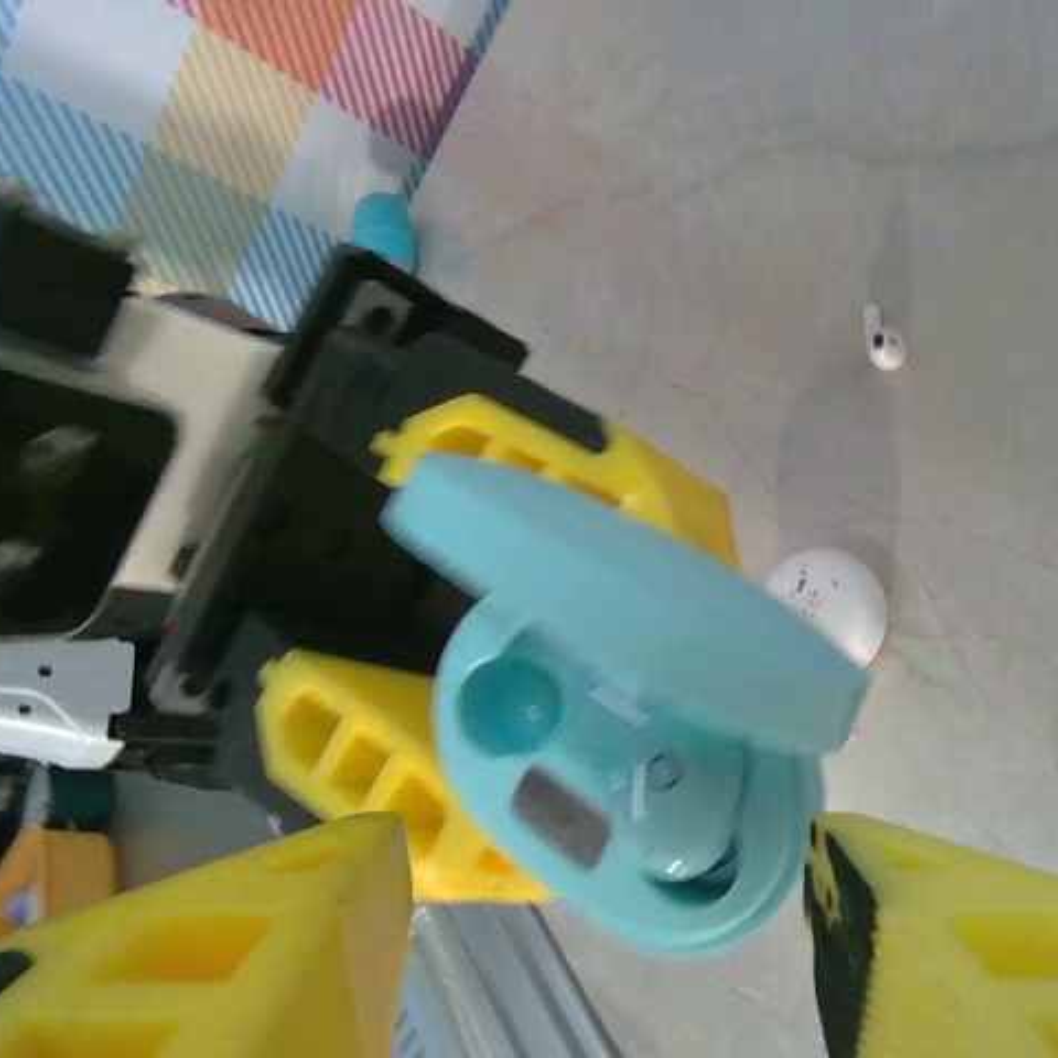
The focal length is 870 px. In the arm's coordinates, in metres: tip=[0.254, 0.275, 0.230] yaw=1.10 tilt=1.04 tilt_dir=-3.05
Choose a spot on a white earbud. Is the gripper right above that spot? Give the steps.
White earbud: pixel (884, 338)
Going straight down, the gripper lands at: (682, 857)
Gap right in the image ≈ -0.040 m (measured parallel to the ground, though from here the point appears right of the landing spot)
Gap up in the image ≈ 0.178 m
Image right, in the arm's axes = (cos(yaw), sin(yaw)) = (cos(1.10), sin(1.10)) = (0.454, 0.891)
Image up, in the arm's axes = (-sin(yaw), cos(yaw)) = (-0.891, 0.454)
Move = gap right * image right + gap up * image up = -0.040 * (0.454, 0.891) + 0.178 * (-0.891, 0.454) = (-0.177, 0.045) m
Goal = tip + move = (0.254, 0.275) + (-0.177, 0.045) = (0.077, 0.320) m
Distance to move = sqrt((-0.177)^2 + 0.045^2) = 0.183 m
Lined up (within 0.02 m)? 0.183 >= 0.02, so no
